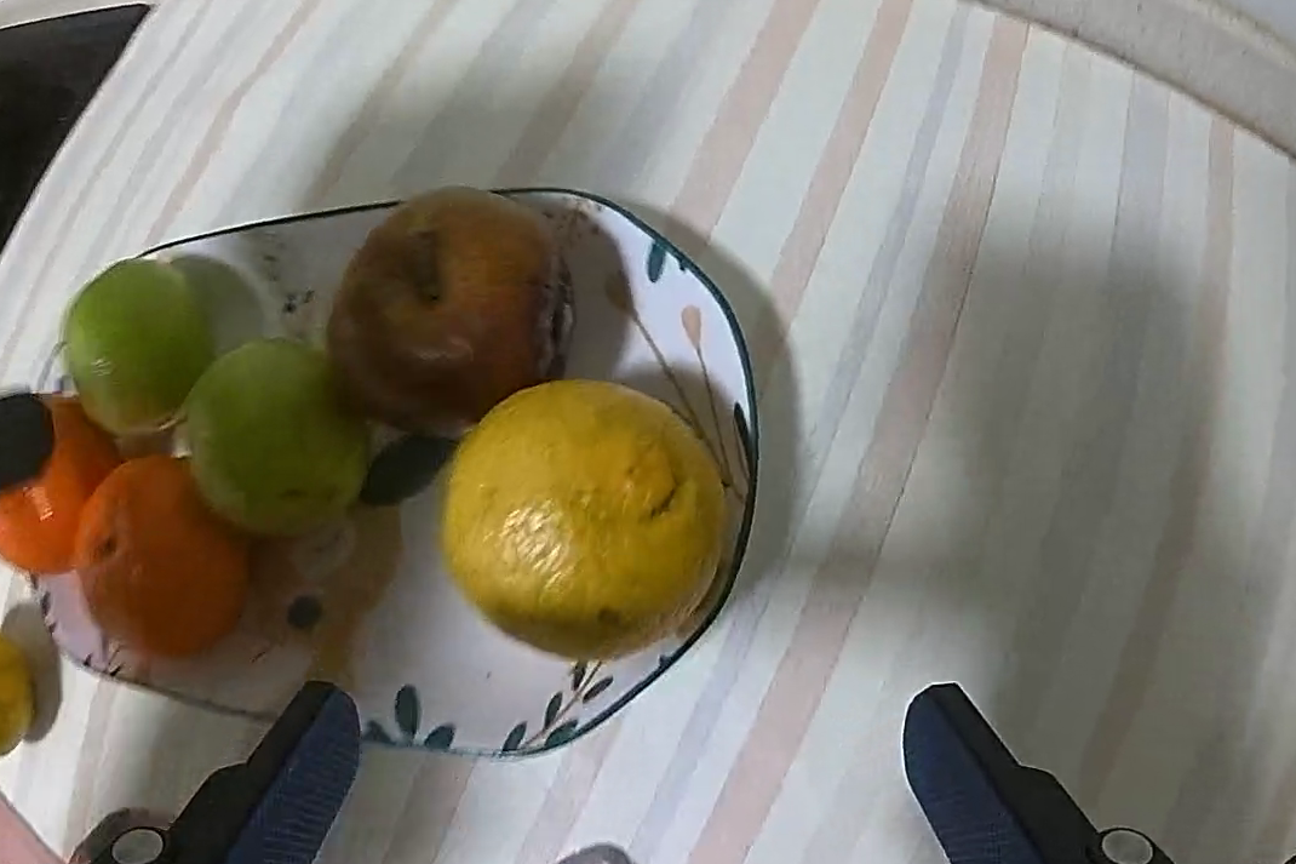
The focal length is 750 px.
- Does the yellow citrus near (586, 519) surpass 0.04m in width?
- yes
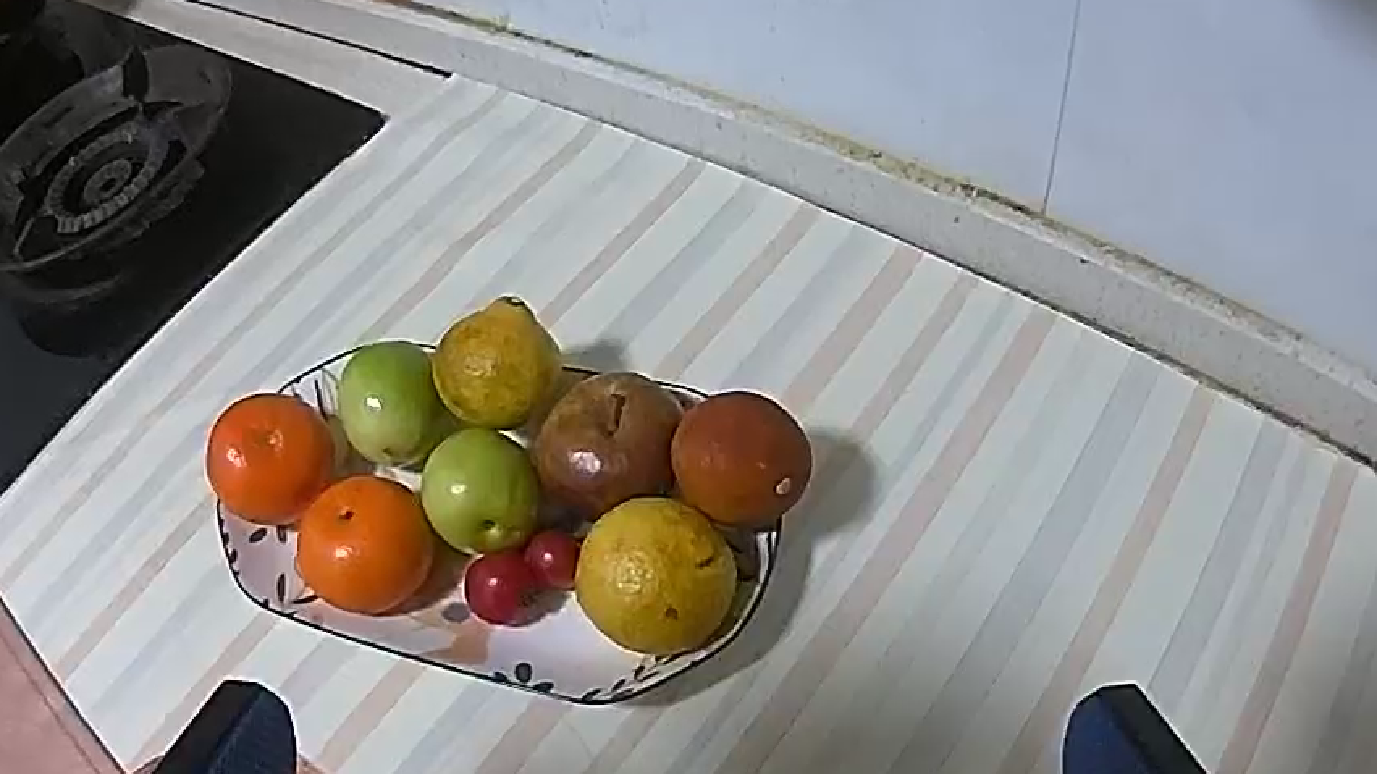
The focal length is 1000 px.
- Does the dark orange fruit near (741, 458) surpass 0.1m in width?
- no
